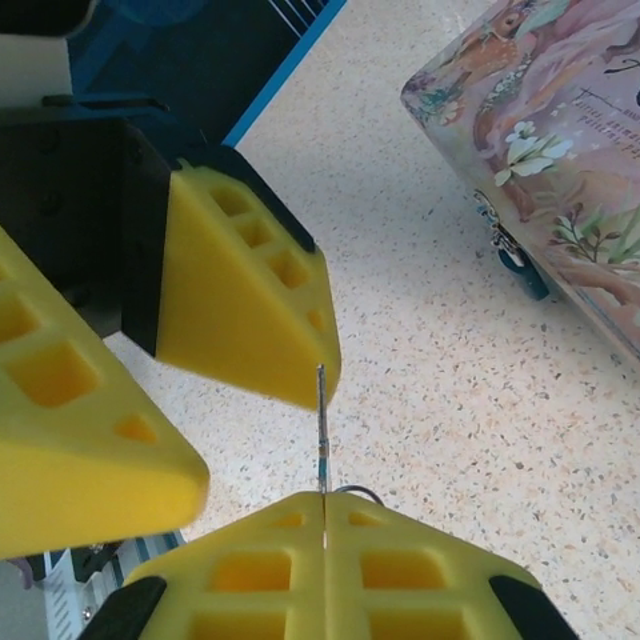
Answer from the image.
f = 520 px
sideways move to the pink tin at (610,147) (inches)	4 right
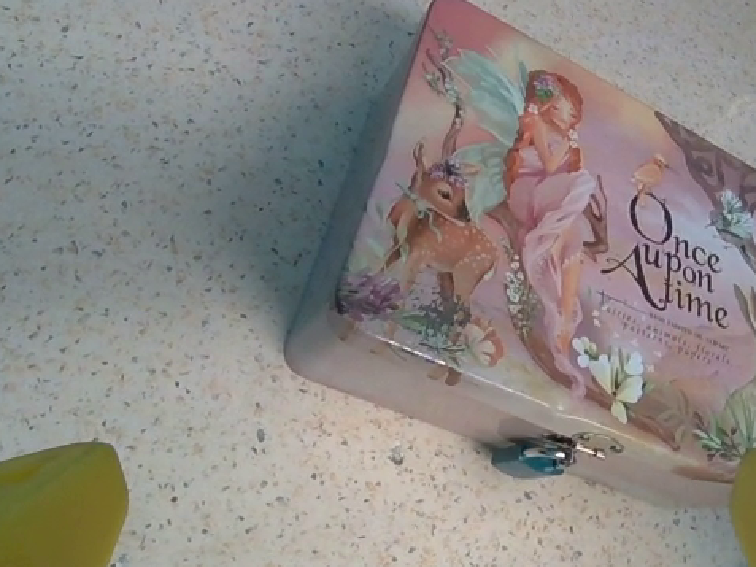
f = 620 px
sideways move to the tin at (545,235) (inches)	2 right
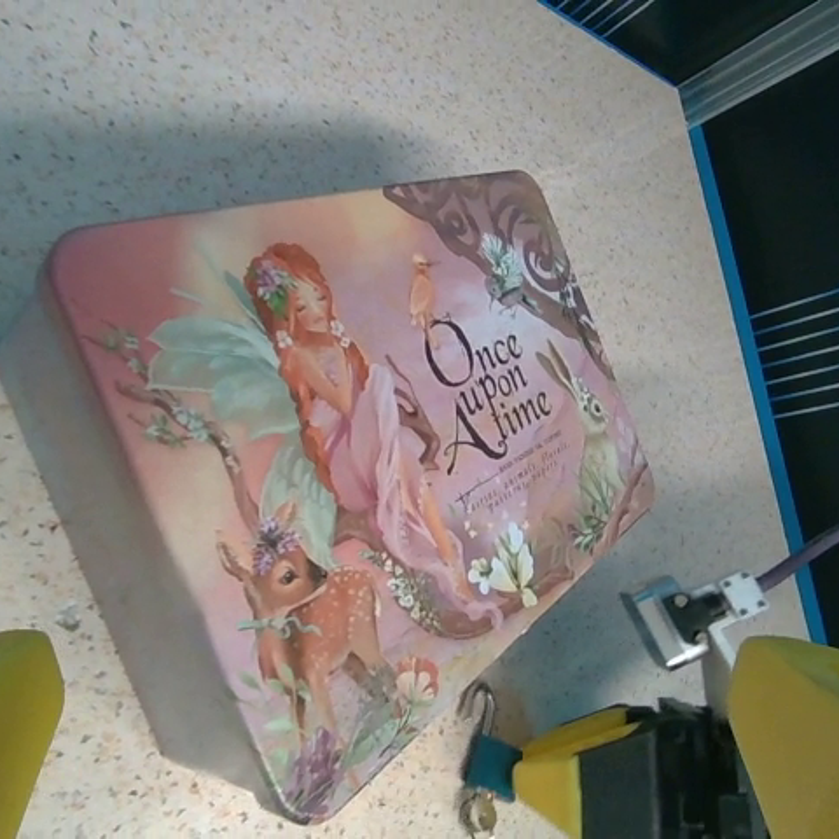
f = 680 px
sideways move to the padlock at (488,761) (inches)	2 right
